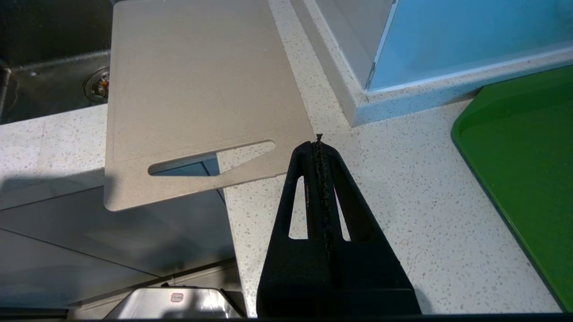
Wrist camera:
[INFO] depth difference (the spot at column 115, row 300 farther than the spot at column 522, row 32): 0.775 m
[INFO] point-to-point distance the spot at column 156, row 232–the spot at column 522, row 32: 0.692 m
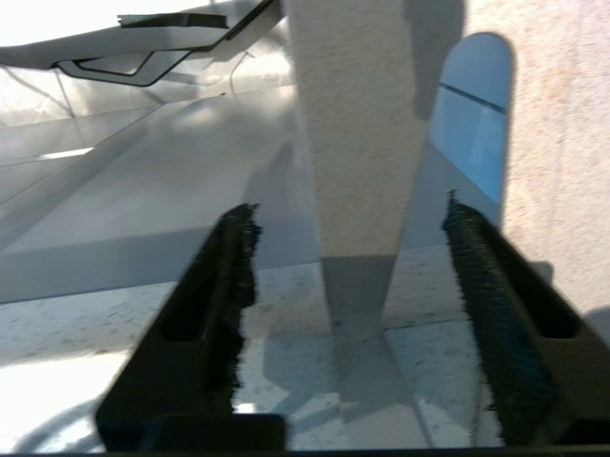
[INFO] point-to-point distance the spot at column 401, row 100–the spot at column 372, row 123: 0.009 m
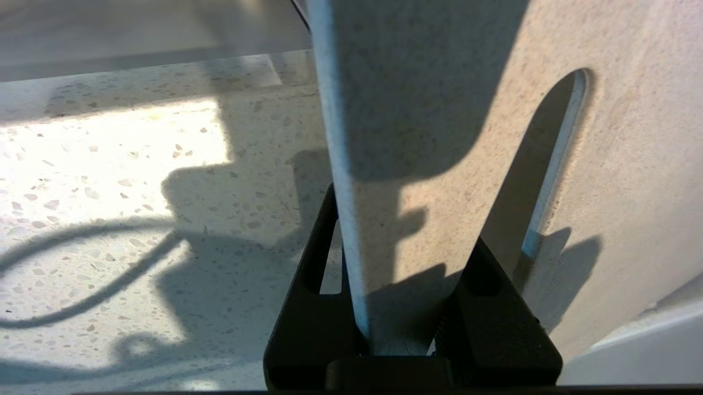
[INFO] point-to-point distance the spot at column 74, row 362–the spot at column 289, row 265: 0.128 m
